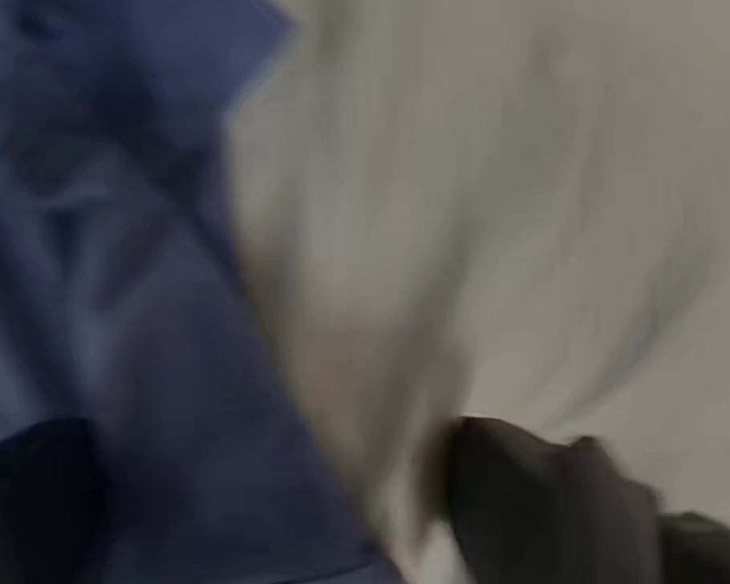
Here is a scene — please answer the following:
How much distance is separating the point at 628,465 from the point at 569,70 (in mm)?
121

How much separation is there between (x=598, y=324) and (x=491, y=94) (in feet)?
0.233

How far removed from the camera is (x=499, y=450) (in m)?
0.092

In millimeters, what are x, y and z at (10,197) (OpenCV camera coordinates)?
(-90, -22, 90)

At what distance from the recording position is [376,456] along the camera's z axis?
4.05 inches

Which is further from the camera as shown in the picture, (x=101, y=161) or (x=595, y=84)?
(x=595, y=84)

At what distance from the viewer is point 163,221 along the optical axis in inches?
3.89

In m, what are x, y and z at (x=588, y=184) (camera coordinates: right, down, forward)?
(0.067, -0.029, 0.124)

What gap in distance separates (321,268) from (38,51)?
0.106 meters

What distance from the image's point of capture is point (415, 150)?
114 millimetres

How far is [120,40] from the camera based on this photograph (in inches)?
4.04

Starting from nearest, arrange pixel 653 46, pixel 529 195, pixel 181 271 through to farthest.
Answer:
pixel 181 271 < pixel 529 195 < pixel 653 46

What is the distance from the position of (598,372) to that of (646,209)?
5.4cm

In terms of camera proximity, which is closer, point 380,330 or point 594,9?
point 380,330

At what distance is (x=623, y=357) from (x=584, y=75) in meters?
0.088

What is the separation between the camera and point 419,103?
0.381 feet

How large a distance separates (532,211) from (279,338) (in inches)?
2.92

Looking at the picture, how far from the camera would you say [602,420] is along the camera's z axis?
4.56 inches

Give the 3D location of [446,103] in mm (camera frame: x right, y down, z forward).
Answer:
(24, -51, 118)

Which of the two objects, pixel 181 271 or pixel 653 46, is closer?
pixel 181 271

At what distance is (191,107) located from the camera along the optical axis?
0.106m

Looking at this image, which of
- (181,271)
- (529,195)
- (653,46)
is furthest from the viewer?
(653,46)

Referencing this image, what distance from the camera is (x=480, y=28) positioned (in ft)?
0.409
